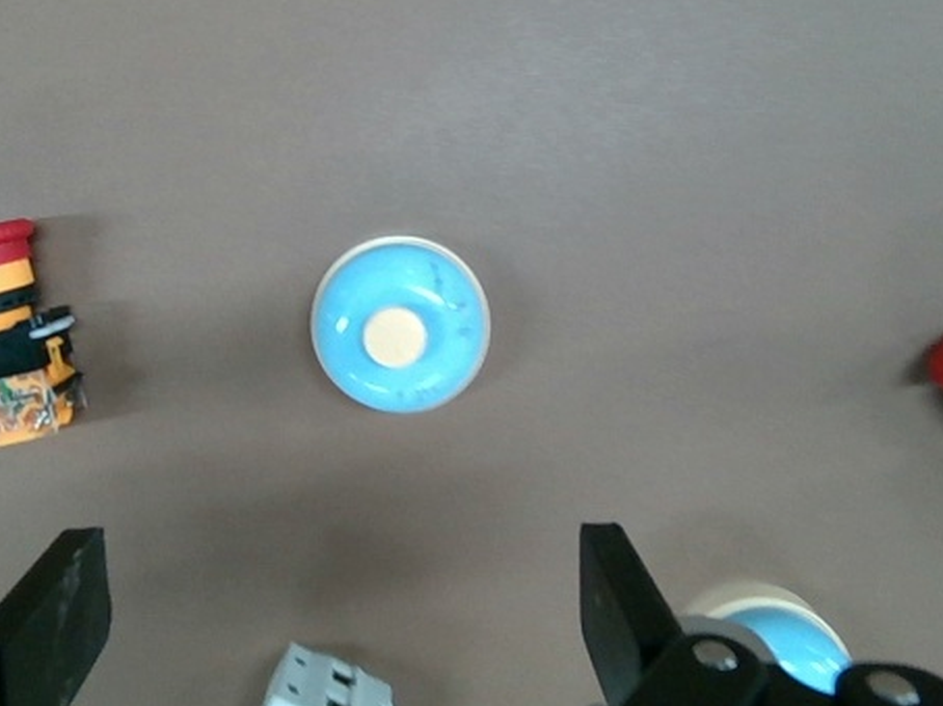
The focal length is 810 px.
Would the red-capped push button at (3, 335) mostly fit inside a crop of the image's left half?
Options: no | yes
yes

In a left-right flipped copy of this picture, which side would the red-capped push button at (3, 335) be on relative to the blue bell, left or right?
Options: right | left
right

